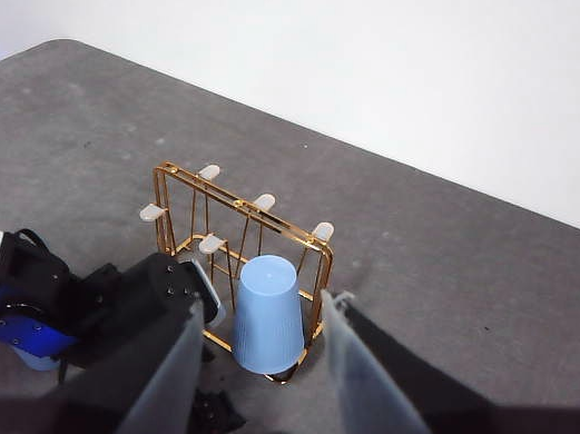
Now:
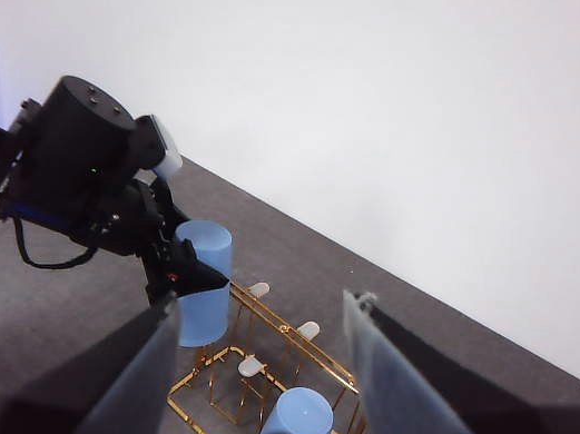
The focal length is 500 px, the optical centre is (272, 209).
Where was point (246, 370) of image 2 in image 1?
[207, 247]
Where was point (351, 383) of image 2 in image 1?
[311, 242]
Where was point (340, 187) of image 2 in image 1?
[281, 60]
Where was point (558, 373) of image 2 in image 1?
[509, 208]
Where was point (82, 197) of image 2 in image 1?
moved
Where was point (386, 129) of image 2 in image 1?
out of view
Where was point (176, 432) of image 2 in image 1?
hidden
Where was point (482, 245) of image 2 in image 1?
[429, 96]
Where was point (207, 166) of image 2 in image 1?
[140, 61]
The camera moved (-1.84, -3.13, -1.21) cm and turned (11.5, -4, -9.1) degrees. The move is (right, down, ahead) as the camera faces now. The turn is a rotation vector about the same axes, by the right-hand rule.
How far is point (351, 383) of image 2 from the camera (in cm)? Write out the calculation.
Same point in image 1: (311, 242)
Lens distortion: small
With the camera's turn undone = (311, 242) rotated by (-11.5, 4, 9.1) degrees = (334, 355)
Disparity in y = 355 − 383 = -28 px
Pixels from centre = 355 − 209 = 146 px
Depth = (focal length × move down − pixels from centre × move ahead) / disparity = (500 × (-3.13) − 146 × (-1.21)) / (-28) = (-1565 − (-176.66)) / (-28) = -1388.34 / (-28) = 49.6 cm
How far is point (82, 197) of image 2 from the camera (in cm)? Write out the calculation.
Same point in image 1: it moved, so can't triangulate
Depth ≈ 37.6 cm
